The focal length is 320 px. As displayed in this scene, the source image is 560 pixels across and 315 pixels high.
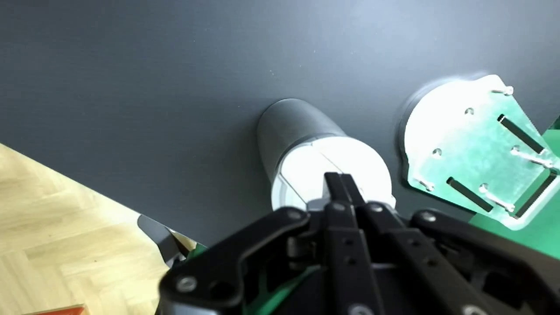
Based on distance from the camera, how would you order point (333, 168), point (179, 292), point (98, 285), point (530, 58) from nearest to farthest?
point (179, 292) < point (333, 168) < point (530, 58) < point (98, 285)

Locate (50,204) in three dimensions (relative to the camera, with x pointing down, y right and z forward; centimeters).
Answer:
(16.5, -84.9, 117.8)

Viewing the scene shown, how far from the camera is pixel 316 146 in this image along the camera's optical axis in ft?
0.689

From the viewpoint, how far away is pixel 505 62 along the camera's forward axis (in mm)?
456

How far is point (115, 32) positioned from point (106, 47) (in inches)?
0.89

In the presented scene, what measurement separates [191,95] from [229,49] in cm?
7.8

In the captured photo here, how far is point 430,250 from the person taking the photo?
0.094m

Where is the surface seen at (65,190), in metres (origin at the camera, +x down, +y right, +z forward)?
(0.116, -0.787, 1.169)

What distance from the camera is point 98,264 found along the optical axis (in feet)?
4.157

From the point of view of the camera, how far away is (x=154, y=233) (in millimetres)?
1237

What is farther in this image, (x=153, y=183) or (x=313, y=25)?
(x=153, y=183)

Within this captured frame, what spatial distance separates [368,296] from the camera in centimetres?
7.3

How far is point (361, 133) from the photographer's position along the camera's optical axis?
0.463 m

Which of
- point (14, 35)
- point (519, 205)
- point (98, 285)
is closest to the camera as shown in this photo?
point (14, 35)

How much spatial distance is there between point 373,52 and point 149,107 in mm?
306

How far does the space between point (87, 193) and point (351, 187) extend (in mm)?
1279

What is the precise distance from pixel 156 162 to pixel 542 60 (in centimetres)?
56.6

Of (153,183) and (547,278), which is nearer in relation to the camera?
(547,278)

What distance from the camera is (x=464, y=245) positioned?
0.107 m

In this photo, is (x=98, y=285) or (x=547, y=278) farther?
(x=98, y=285)

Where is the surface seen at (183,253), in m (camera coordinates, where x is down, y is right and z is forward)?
(0.367, -0.382, 1.249)

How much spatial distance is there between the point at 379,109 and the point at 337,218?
36.7 cm

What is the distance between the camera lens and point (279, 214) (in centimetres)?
12.0
